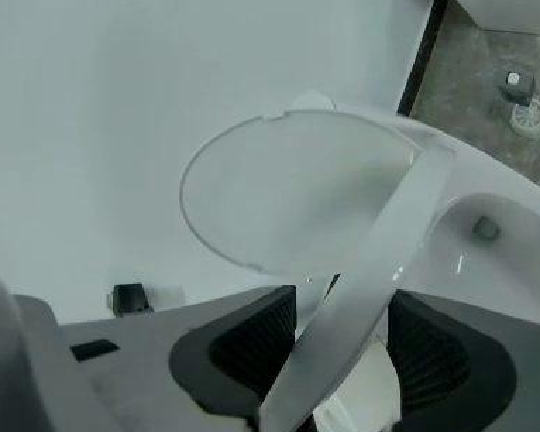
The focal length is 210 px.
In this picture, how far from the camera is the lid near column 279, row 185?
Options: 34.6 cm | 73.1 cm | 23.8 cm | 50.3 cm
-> 34.6 cm
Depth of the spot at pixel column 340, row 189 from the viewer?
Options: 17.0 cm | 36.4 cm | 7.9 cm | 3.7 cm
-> 36.4 cm
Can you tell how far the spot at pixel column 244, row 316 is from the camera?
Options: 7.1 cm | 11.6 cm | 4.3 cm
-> 7.1 cm
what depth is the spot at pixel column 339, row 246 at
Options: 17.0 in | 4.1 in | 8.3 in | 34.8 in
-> 17.0 in
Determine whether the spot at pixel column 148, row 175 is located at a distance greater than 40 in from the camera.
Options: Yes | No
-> No
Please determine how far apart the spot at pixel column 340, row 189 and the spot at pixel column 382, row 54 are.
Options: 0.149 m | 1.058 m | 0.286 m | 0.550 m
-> 0.550 m
